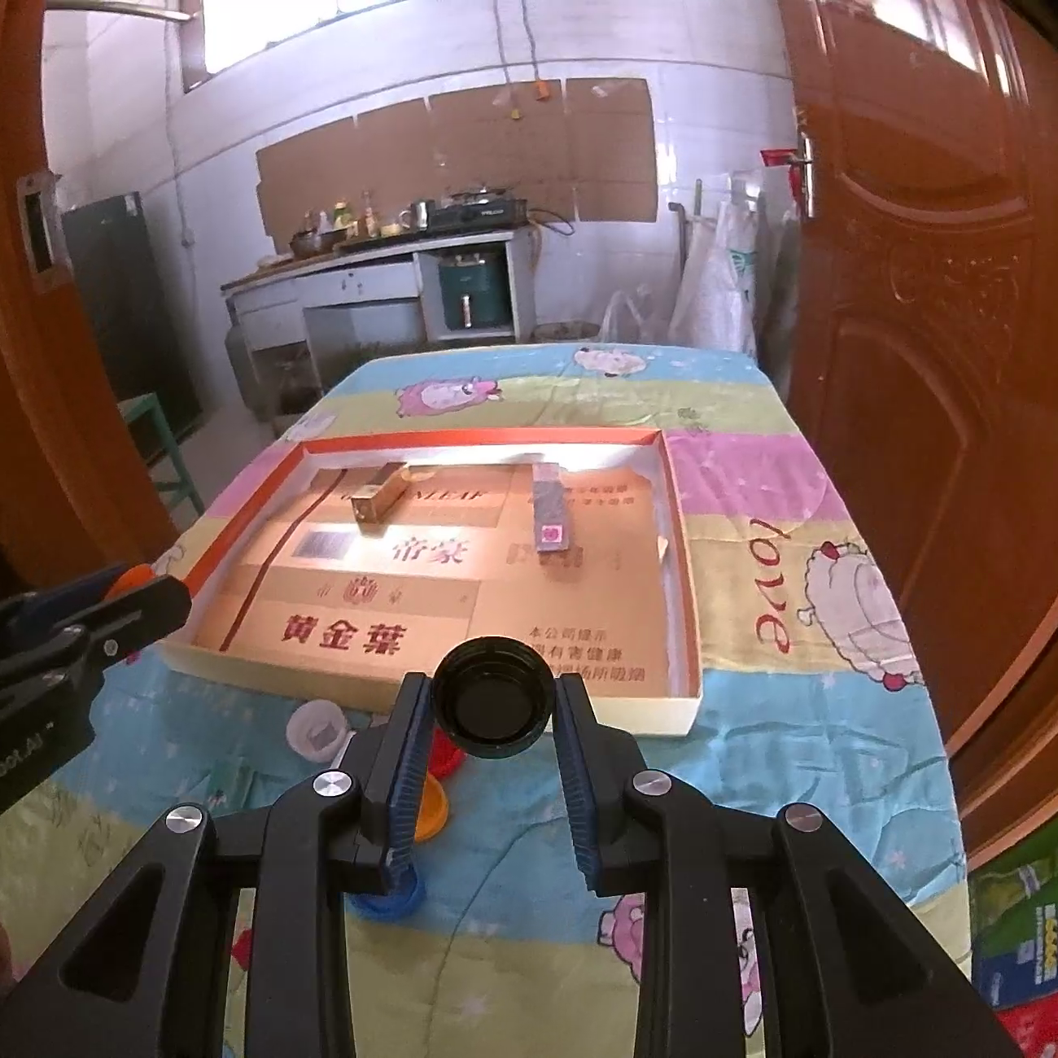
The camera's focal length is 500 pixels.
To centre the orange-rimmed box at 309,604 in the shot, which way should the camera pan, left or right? left
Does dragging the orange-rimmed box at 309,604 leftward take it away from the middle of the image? yes
